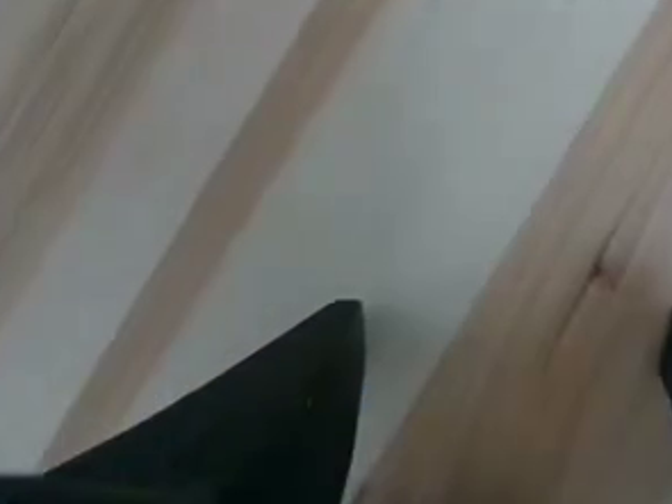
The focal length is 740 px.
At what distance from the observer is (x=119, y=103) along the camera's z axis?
118 mm

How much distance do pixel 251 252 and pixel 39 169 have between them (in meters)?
0.04

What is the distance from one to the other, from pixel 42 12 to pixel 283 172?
0.05m

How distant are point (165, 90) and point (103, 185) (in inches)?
0.69

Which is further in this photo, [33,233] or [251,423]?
[33,233]

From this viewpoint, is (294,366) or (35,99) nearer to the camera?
(294,366)

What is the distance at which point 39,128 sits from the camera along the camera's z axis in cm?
12.1

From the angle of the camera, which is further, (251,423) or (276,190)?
(276,190)

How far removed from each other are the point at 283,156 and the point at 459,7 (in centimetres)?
3.4

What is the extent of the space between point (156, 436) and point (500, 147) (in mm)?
62

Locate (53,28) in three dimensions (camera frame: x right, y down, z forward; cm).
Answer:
(-4.3, -3.5, 12.0)

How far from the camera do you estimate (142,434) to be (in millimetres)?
70

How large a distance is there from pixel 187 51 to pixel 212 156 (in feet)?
0.05

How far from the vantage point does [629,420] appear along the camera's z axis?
103mm

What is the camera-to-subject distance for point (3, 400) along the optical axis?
0.406ft

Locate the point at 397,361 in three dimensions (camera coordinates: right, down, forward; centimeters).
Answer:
(0.9, 1.6, 11.0)

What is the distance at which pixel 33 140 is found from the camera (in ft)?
0.40

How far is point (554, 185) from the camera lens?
0.342 ft

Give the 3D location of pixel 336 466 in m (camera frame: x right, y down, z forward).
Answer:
(0.000, 0.026, 0.092)

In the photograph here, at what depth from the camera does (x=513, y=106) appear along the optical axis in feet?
0.34

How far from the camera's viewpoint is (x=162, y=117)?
11.7 cm
